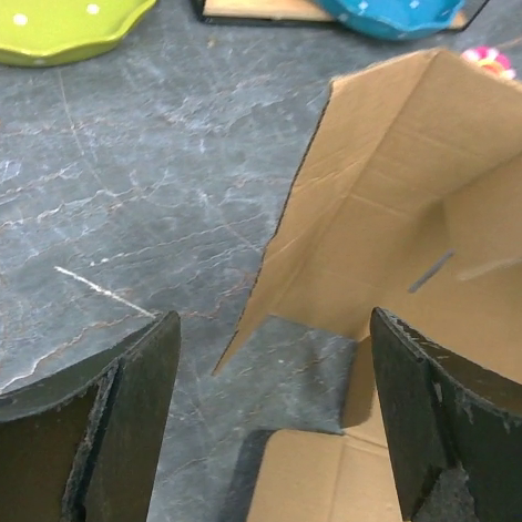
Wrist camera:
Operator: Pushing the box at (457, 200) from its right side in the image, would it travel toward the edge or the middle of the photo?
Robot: The middle
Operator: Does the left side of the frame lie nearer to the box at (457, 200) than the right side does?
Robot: No
